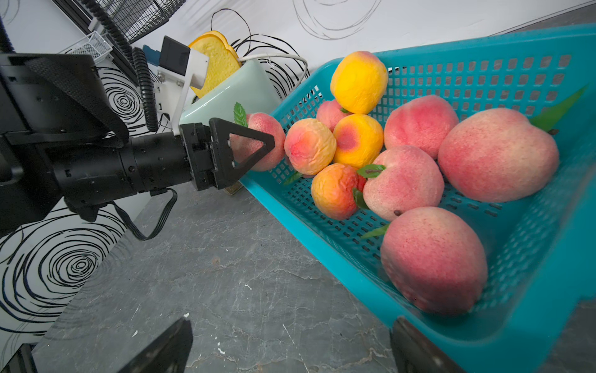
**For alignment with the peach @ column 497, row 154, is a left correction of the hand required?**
nope

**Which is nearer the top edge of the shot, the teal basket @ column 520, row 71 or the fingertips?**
the teal basket @ column 520, row 71

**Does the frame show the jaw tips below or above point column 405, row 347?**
above

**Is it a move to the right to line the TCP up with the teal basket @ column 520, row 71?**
yep

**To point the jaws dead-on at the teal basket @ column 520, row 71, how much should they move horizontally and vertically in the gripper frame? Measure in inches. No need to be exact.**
right by 8, then up by 4

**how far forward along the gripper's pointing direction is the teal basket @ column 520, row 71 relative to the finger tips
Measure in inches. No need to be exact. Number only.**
6

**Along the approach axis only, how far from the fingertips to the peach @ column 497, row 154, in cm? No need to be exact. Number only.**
10

